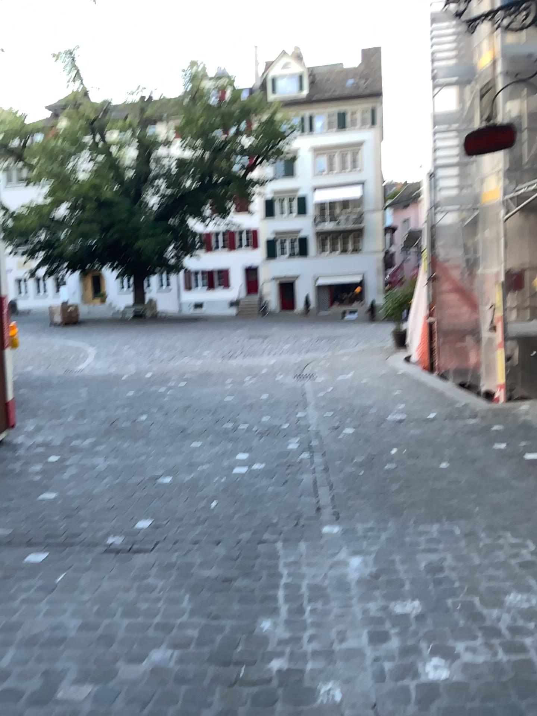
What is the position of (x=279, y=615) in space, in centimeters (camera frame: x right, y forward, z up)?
(5, 240, -107)

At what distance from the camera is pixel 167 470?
14.1ft

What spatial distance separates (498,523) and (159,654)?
1.99m

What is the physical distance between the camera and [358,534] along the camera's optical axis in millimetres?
3193

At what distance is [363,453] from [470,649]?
2.61m

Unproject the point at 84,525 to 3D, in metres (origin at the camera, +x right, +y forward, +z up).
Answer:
(-1.06, 3.44, -1.02)

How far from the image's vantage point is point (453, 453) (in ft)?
15.4

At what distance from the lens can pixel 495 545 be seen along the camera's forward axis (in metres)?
2.96

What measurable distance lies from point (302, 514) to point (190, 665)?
1.48 meters

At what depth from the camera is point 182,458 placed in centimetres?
452

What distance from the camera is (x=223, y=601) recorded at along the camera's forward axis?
2535 millimetres

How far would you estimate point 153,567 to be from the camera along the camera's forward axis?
288 centimetres

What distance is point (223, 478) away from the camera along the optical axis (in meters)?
4.12

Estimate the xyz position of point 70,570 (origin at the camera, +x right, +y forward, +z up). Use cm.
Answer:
(-96, 289, -107)

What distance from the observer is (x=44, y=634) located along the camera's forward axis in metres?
2.33

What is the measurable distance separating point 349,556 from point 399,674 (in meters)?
0.90
